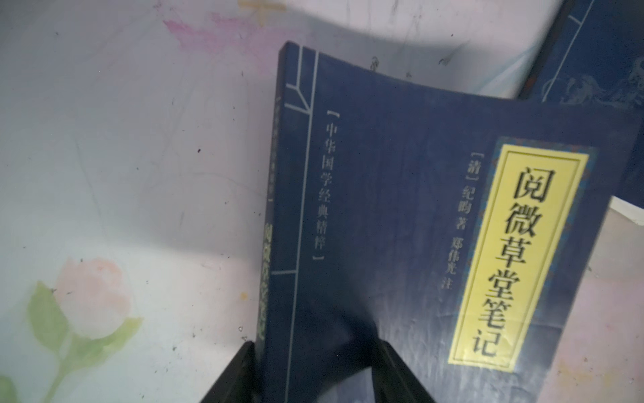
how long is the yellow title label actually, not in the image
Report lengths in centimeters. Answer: 9.1
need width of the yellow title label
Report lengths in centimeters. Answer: 3.2
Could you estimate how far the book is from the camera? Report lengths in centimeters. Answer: 9.3
